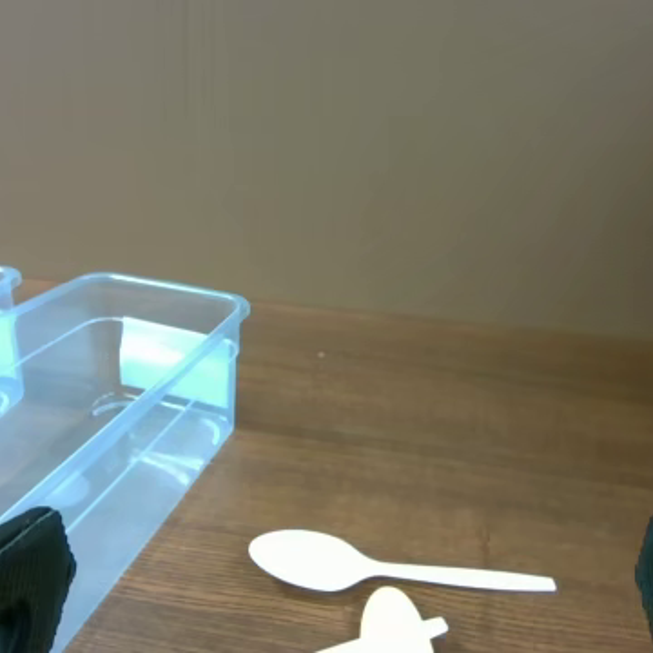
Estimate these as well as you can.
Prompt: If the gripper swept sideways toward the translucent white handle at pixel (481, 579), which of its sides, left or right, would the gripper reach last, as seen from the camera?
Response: right

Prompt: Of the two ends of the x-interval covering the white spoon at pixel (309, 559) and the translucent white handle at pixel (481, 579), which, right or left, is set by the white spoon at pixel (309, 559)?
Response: left

